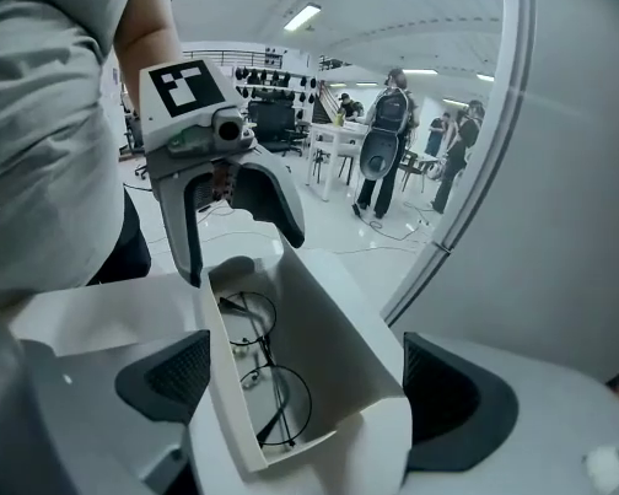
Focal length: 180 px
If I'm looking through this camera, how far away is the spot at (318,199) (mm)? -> 2107 mm
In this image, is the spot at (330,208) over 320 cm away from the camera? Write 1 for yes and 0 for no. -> 0
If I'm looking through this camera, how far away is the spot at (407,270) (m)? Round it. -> 1.37 m
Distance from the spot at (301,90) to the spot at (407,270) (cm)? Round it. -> 475 cm
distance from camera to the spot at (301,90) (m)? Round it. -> 3.69 m
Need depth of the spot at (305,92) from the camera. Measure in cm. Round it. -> 377 cm
